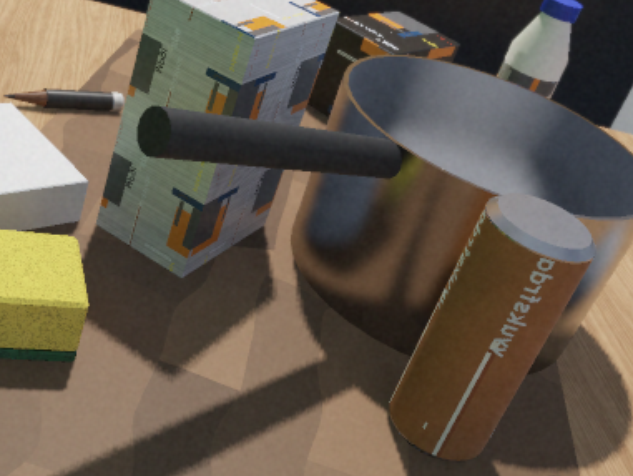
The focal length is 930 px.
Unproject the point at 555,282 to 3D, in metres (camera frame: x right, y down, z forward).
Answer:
(0.105, 0.019, 0.421)

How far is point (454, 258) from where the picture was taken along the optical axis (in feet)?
1.680

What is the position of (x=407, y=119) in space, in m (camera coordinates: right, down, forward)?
(0.065, -0.085, 0.670)

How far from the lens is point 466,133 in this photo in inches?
26.87

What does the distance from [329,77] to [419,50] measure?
0.078m

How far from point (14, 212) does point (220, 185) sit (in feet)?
0.386

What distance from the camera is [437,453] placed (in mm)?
474

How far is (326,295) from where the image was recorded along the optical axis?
56.5 cm

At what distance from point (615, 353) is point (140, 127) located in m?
0.384

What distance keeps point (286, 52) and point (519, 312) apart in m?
0.188

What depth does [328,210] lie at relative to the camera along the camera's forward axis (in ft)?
1.828

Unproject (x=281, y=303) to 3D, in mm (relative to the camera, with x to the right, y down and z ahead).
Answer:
(-21, 39, 550)

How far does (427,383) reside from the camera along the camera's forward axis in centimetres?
46.3

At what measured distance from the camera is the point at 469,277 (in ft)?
1.436

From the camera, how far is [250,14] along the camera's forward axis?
0.489m

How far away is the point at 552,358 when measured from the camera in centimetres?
58.3
